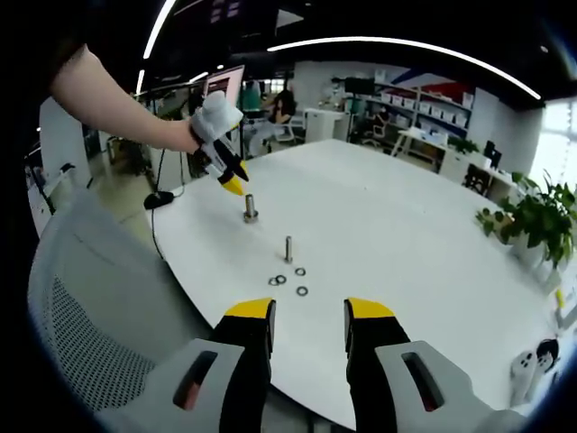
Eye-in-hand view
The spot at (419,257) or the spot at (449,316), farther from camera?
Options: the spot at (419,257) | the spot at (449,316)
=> the spot at (419,257)
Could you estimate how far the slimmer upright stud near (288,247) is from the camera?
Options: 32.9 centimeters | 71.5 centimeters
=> 32.9 centimeters
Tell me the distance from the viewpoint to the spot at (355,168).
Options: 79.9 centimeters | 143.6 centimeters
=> 79.9 centimeters
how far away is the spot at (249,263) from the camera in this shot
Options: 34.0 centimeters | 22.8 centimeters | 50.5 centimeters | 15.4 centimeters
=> 34.0 centimeters
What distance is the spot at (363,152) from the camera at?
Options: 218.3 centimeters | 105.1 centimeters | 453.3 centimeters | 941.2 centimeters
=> 105.1 centimeters
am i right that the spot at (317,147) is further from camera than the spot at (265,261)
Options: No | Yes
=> Yes
